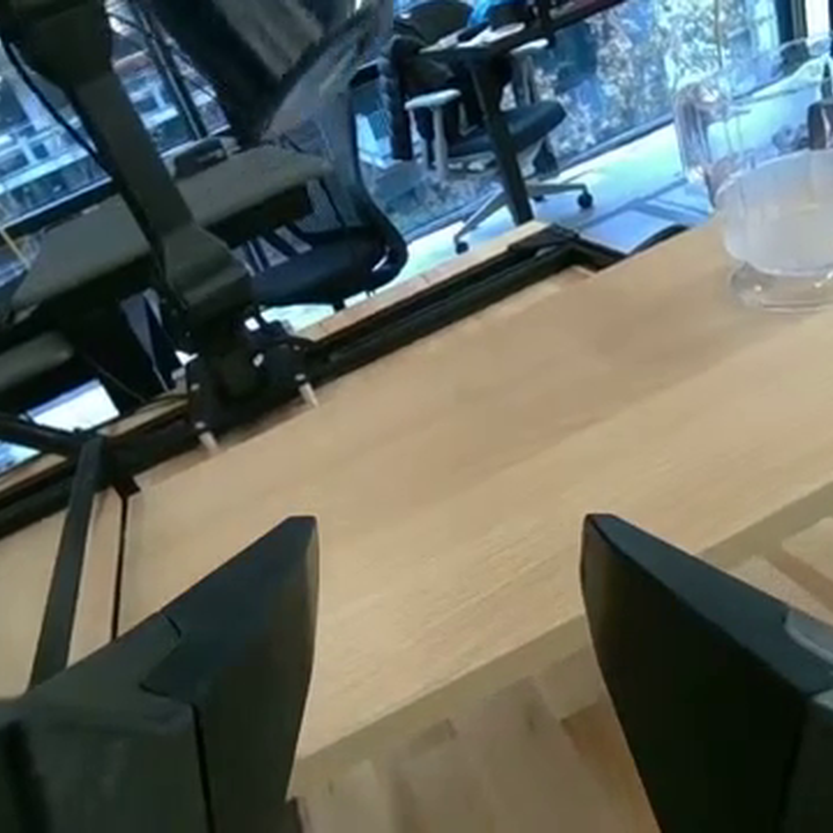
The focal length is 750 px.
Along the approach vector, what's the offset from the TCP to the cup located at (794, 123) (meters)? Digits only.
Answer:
0.180
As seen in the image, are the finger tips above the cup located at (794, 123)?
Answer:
no
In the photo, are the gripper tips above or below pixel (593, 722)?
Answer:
above
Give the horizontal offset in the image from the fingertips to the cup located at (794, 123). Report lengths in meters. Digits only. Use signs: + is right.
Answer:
0.129
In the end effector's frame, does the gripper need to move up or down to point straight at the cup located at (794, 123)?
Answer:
up
